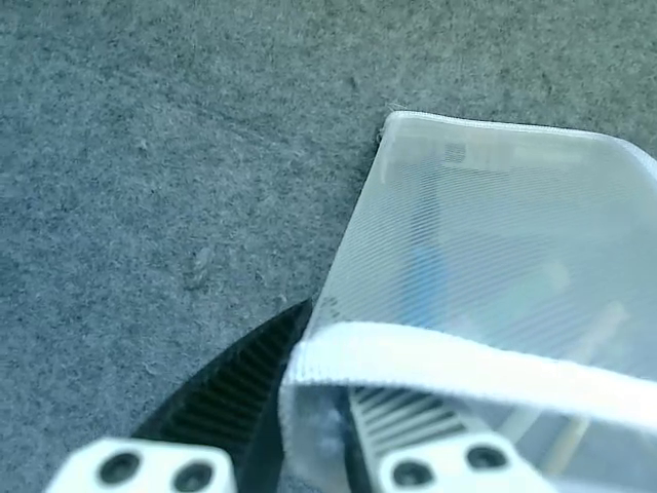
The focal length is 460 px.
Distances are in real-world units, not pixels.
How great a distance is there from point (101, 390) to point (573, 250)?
283mm

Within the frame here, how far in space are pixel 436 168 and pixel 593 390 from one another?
0.578 ft

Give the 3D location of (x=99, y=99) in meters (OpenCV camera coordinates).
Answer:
(-0.133, -0.087, 0.271)

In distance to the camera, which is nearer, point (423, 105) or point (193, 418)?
point (193, 418)

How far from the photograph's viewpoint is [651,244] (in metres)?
0.252

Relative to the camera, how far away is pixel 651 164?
26.4 centimetres

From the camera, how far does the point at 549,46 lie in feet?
0.881

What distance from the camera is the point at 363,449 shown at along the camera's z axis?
8.2 centimetres

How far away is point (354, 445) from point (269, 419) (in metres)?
0.018

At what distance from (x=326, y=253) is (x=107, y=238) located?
129 mm

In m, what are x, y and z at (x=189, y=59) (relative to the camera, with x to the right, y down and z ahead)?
(-0.080, -0.109, 0.270)

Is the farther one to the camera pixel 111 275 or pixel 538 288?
pixel 111 275

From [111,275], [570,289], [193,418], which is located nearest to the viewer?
[193,418]

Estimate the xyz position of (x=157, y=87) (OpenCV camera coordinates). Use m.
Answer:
(-0.099, -0.093, 0.270)

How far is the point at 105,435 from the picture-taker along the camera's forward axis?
0.275 m

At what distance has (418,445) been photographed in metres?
0.080

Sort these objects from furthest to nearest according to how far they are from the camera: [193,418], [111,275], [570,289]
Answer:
[111,275], [570,289], [193,418]

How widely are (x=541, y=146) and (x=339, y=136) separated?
115 mm

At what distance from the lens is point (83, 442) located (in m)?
0.275

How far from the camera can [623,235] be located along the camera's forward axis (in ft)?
0.843

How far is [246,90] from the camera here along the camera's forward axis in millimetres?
270

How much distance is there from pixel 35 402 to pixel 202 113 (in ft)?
0.646

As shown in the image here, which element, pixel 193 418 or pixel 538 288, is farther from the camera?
pixel 538 288
